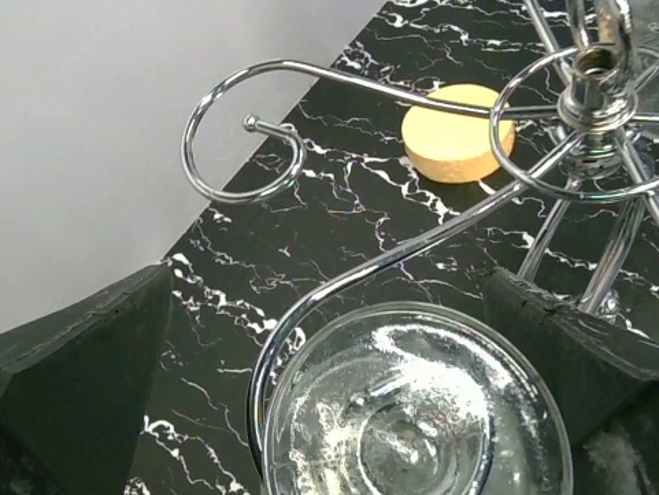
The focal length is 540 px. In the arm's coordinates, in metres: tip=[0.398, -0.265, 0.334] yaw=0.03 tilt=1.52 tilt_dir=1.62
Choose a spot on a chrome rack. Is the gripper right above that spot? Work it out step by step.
Chrome rack: at (595, 118)
Where the gripper would land: (468, 487)
Offset right in the image ≈ 0.084 m
Offset up in the image ≈ 0.047 m
Image right, in the arm's axes = (cos(yaw), sin(yaw)) = (cos(0.03), sin(0.03)) = (1.000, 0.030)
Image up, in the arm's axes = (-sin(yaw), cos(yaw)) = (-0.030, 1.000)
Move = offset right × image right + offset up × image up = 0.084 × (1.000, 0.030) + 0.047 × (-0.030, 1.000) = (0.083, 0.050) m
Goal = tip + move = (0.398, -0.265) + (0.083, 0.050) = (0.481, -0.215) m
Distance to move = √(0.083² + 0.050²) = 0.097 m
Lined up (within 0.02 m)? 0.097 ≥ 0.02, so no
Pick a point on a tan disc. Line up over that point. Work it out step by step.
Tan disc: at (445, 144)
Where the gripper would land: (468, 487)
Offset right in the image ≈ 0.026 m (measured in the arm's xy plane; from this camera angle, the point appears left of the landing spot)
Offset up in the image ≈ 0.293 m
Image right, in the arm's axes = (cos(yaw), sin(yaw)) = (cos(0.03), sin(0.03)) = (1.000, 0.030)
Image up, in the arm's axes = (-sin(yaw), cos(yaw)) = (-0.030, 1.000)
Move = offset right × image right + offset up × image up = 0.026 × (1.000, 0.030) + 0.293 × (-0.030, 1.000) = (0.017, 0.294) m
Goal = tip + move = (0.398, -0.265) + (0.017, 0.294) = (0.415, 0.029) m
Distance to move = √(0.017² + 0.294²) = 0.294 m
Lined up already (within 0.02 m)? 0.294 ≥ 0.02, so no
